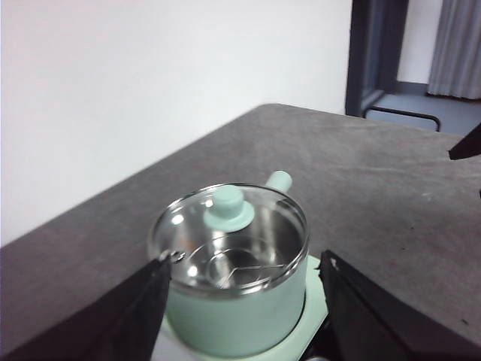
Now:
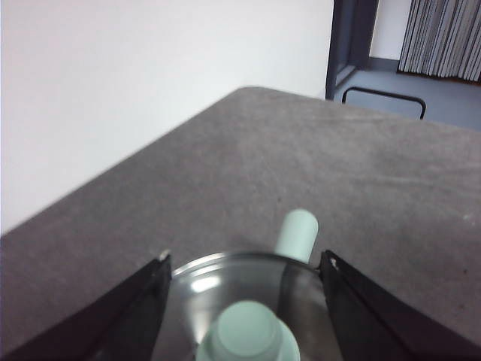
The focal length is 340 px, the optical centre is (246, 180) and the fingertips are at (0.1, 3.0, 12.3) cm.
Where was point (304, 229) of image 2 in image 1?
[282, 180]
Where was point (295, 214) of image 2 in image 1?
[278, 172]
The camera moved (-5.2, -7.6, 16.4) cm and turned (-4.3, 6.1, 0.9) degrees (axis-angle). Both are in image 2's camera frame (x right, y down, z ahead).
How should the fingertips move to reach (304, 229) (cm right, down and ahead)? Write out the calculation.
In image 1: (282, 180)
Lens distortion: small
Corrected for the turn = (282, 180) rotated by (4.3, -6.1, -0.9) degrees = (245, 154)
Shift in y = 154 - 229 = -75 px
Pixels from centre = 154 - 180 = -26 px
Depth = (focal length * move down - pixels from centre * move ahead) / shift = (340 * (-7.6) - (-26) * 16.4) / (-75) = (-2584 - (-426.4)) / (-75) = -2157.6 / (-75) = 28.8 cm
Right of the camera = (x - centre x) * depth / focal length = (304 - 246) * 28.8 / 340 = 4.9 cm
Down from the camera = (y - centre y) * depth / focal length = (229 - 180) * 28.8 / 340 = 4.2 cm
From the fingertips = (right, down, depth) - fingertips = (4.9, 4.2, 28.8) - (0.1, 3.0, 12.3) = (4.8, 1.2, 16.5) cm
Would the fingertips close on that exact spot? no
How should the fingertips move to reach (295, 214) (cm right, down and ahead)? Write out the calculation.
In image 1: (278, 172)
Lens distortion: small
Corrected for the turn = (278, 172) rotated by (4.3, -6.1, -0.9) degrees = (241, 146)
Shift in y = 146 - 214 = -68 px
Pixels from centre = 146 - 180 = -34 px
Depth = (focal length * move down - pixels from centre * move ahead) / shift = (340 * (-7.6) - (-34) * 16.4) / (-68) = (-2584 - (-557.6)) / (-68) = -2026.4 / (-68) = 29.8 cm
Right of the camera = (x - centre x) * depth / focal length = (295 - 246) * 29.8 / 340 = 4.3 cm
Down from the camera = (y - centre y) * depth / focal length = (214 - 180) * 29.8 / 340 = 3.0 cm
From the fingertips = (right, down, depth) - fingertips = (4.3, 3.0, 29.8) - (0.1, 3.0, 12.3) = (4.2, 0.0, 17.5) cm
Would the fingertips close on that exact spot? no
